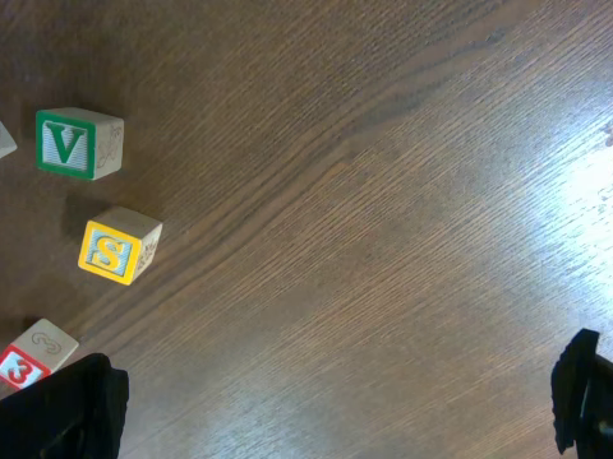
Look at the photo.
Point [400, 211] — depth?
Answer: around 24.3cm
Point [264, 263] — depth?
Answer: around 25.9cm
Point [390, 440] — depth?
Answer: around 30.3cm
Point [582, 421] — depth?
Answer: around 8.1cm
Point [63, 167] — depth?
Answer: around 21.4cm
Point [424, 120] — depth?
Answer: around 22.5cm
